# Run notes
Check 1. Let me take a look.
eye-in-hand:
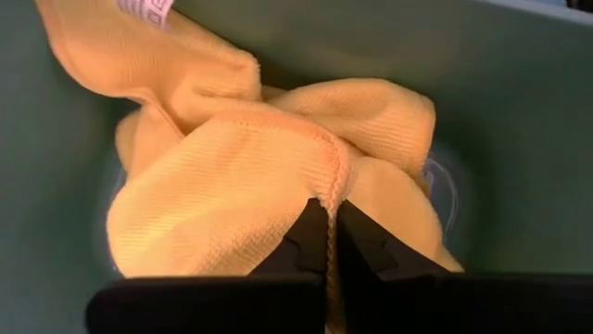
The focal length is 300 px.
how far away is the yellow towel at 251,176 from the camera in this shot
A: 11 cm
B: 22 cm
A

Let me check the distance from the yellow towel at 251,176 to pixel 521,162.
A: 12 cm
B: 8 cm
A

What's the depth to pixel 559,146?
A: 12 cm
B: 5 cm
A

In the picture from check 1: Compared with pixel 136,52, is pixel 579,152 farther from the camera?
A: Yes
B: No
B

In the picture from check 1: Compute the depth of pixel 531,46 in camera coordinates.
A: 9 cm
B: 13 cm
A

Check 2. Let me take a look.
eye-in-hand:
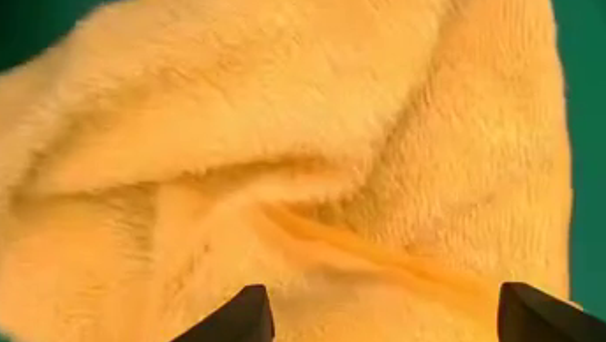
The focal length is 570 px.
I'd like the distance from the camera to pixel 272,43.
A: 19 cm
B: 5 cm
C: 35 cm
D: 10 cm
A

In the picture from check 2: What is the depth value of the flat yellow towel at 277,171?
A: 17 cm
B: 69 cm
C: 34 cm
A

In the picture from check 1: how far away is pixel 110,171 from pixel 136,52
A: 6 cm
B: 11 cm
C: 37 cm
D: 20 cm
B

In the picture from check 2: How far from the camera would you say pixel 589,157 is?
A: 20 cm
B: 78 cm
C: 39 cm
A

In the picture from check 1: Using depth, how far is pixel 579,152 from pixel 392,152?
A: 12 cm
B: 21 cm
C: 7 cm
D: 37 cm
C

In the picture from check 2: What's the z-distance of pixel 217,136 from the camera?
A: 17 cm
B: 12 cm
A

